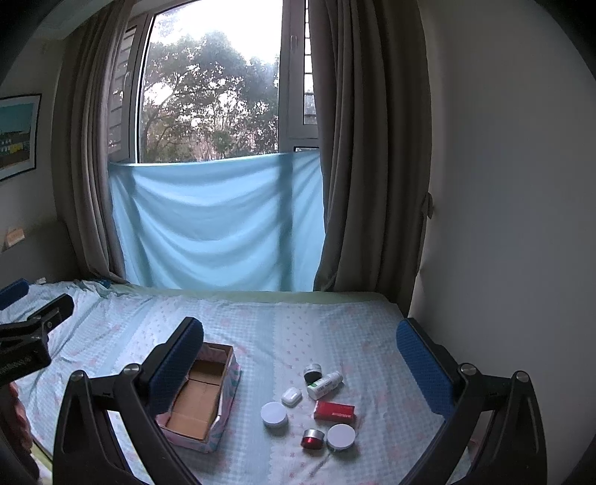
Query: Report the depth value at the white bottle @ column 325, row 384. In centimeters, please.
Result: 56
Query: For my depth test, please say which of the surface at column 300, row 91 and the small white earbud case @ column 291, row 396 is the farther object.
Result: surface at column 300, row 91
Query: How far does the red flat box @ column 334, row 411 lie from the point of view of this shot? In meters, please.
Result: 0.48
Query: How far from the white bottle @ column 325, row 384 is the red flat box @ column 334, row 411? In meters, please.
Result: 0.09
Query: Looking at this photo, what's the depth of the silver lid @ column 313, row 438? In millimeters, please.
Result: 405
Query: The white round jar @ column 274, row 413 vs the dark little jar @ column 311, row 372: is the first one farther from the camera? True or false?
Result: False
